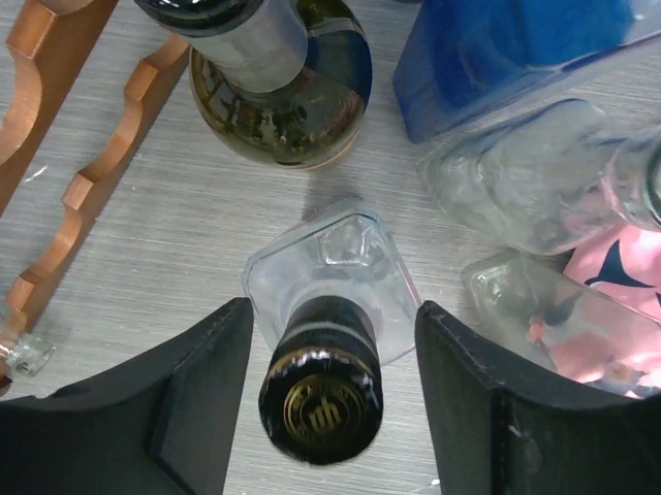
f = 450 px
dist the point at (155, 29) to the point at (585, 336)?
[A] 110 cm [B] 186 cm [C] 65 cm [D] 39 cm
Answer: D
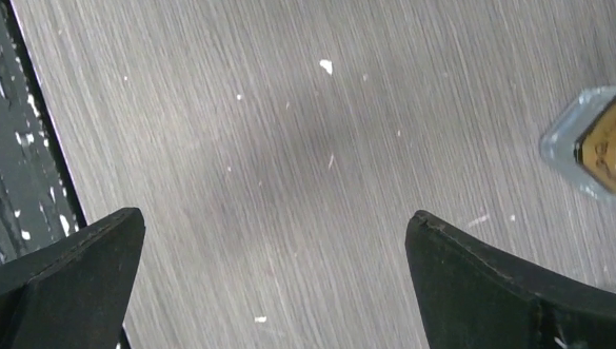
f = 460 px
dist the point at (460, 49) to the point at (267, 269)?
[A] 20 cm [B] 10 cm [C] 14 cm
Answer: A
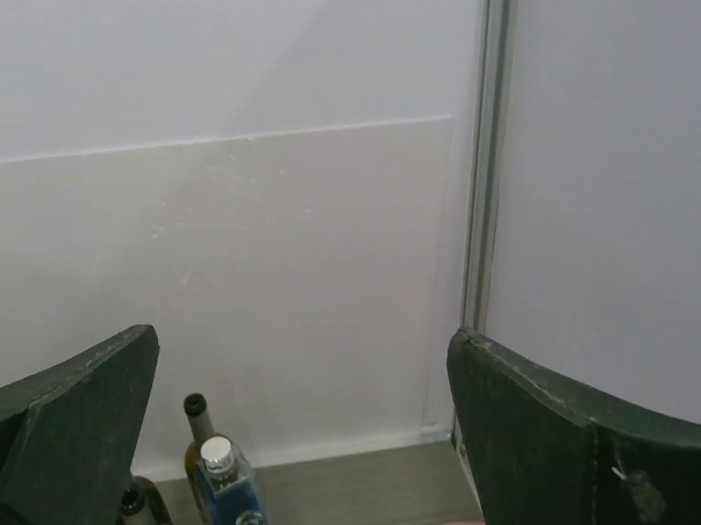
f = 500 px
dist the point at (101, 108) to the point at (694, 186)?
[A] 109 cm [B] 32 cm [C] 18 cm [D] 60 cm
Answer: D
